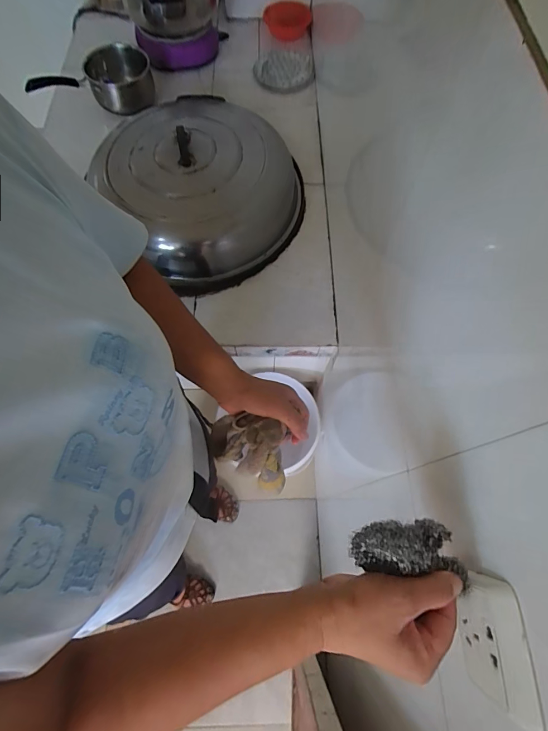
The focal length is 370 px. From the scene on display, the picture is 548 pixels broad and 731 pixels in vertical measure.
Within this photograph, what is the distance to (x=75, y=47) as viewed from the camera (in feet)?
4.108

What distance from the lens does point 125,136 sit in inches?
36.19

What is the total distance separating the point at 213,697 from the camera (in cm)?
26.2

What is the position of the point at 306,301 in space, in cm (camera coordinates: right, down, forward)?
(8.0, -15.7, 91.4)

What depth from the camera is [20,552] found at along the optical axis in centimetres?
20.0

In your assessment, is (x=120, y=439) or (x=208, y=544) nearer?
(x=120, y=439)

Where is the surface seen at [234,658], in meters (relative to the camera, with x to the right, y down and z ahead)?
(-0.028, 0.209, 0.266)

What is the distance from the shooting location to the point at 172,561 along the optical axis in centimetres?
45.0

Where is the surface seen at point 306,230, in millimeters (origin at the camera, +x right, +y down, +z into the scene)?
(86, -361, 998)

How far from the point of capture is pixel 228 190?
2.850 feet

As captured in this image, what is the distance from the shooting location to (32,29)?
49.63 inches

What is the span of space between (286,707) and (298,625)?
1147 mm

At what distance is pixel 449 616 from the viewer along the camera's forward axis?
0.281 metres

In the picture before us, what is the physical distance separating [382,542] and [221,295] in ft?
2.392

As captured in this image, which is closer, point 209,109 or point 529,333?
point 529,333

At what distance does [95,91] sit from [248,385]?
1.074 metres

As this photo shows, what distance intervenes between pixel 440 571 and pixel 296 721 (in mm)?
1079

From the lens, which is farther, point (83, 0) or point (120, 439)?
point (83, 0)

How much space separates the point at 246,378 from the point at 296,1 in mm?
1509

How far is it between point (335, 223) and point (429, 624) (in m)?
0.947

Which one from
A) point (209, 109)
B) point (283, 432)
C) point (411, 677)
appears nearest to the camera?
point (411, 677)

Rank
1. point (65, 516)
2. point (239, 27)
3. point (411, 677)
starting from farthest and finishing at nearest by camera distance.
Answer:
point (239, 27), point (411, 677), point (65, 516)

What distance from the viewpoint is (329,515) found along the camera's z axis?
1.191 m
